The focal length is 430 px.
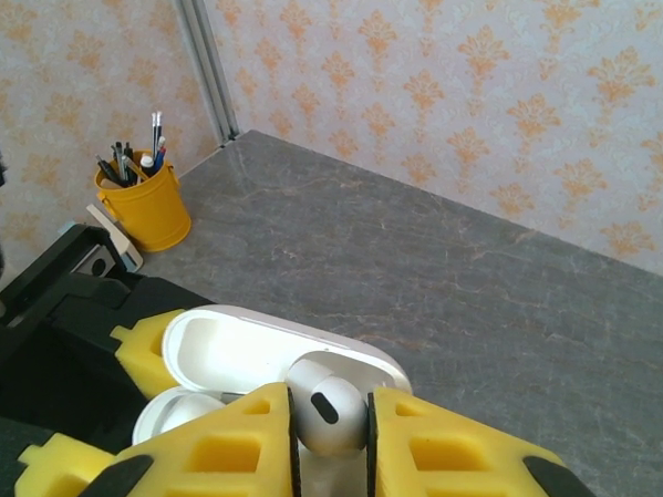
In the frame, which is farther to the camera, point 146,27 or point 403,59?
point 146,27

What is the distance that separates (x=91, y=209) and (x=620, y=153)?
0.713 m

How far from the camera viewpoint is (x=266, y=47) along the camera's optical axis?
0.698 m

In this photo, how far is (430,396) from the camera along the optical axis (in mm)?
443

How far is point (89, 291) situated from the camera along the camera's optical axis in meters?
0.118

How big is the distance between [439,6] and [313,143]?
336mm

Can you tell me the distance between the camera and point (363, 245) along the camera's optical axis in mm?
604

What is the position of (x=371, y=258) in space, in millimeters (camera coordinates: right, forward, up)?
(54, 584, -13)

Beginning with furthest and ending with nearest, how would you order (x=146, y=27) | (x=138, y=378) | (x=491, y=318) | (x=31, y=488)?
(x=146, y=27) → (x=491, y=318) → (x=138, y=378) → (x=31, y=488)

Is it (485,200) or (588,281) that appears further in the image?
(485,200)

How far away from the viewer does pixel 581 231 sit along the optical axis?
1.800 feet

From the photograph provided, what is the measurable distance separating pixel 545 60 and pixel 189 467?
518 millimetres

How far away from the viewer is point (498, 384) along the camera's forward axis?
44.3cm

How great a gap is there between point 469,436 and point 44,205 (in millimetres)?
775

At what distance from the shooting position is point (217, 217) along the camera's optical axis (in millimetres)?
677

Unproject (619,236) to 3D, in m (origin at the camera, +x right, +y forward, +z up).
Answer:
(0.353, 0.522, 0.015)

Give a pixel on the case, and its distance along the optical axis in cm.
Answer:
(255,344), 10.3 cm

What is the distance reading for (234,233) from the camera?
0.648m
